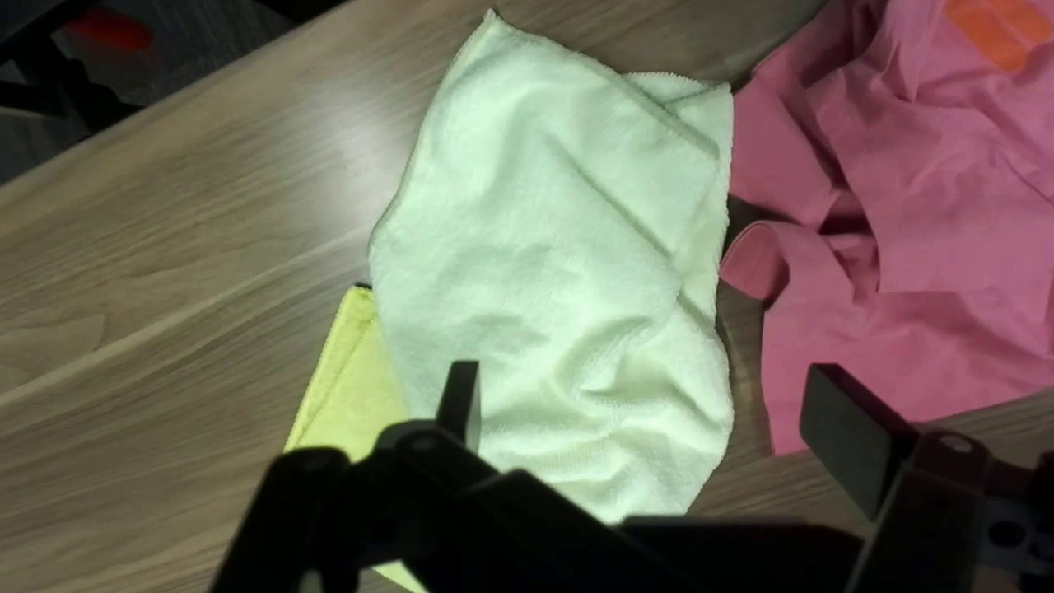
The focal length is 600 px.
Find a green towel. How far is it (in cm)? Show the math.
Position in the image: (560, 247)
Edges: (384, 214), (716, 318)
Span in the image = √((716 − 384)² + (318 − 214)²) = 348 px
Physical span ≈ 18.6 cm
Depth = focal length × physical span / span in the image = 600 × 18.6 / 348 = 32.1 cm
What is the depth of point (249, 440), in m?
0.369
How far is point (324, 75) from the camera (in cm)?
32.2
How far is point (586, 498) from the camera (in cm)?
28.9
